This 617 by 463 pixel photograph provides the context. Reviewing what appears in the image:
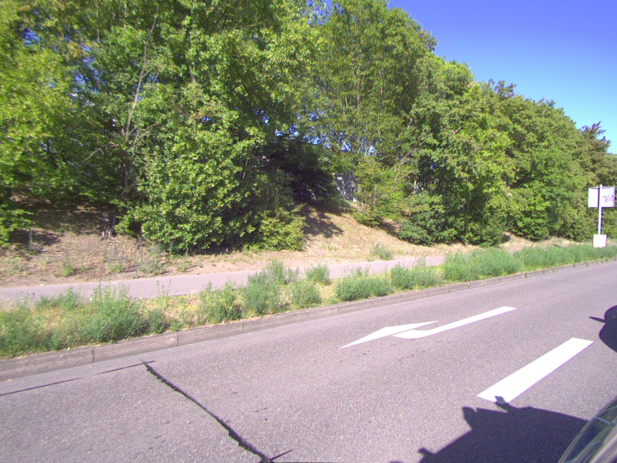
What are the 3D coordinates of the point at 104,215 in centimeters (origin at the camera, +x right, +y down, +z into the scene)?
(-545, -42, 1009)

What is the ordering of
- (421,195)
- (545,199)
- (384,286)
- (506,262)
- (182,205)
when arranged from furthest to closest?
1. (545,199)
2. (421,195)
3. (506,262)
4. (182,205)
5. (384,286)

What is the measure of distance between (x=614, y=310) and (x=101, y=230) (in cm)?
1178

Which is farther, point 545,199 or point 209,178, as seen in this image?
point 545,199

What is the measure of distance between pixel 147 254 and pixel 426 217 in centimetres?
1295

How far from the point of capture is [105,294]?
6.60 metres

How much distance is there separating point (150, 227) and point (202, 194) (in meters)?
1.69

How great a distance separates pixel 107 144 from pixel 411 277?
28.2 feet

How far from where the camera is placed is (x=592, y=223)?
35.6 meters

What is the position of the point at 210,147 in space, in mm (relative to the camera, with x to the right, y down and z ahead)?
(-2772, -2287, 10701)

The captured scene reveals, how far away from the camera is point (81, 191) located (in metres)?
9.55

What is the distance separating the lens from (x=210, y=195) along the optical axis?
1038 centimetres

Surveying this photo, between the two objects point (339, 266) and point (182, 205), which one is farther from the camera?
point (339, 266)

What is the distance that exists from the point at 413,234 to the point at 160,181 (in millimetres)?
11989

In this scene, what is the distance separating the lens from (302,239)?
44.6 ft

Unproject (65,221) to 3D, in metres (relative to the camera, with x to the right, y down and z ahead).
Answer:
(-6.52, -0.25, 10.09)

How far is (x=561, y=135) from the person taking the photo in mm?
28327

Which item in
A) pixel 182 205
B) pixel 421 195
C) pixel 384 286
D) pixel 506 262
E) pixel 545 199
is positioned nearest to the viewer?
pixel 384 286

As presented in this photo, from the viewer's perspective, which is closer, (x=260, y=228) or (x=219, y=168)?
(x=219, y=168)

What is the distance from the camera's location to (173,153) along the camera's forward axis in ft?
35.5

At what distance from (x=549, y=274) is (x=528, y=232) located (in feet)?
62.6

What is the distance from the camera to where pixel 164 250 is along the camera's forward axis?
33.4 feet

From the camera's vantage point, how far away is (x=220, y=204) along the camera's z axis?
10.5 metres
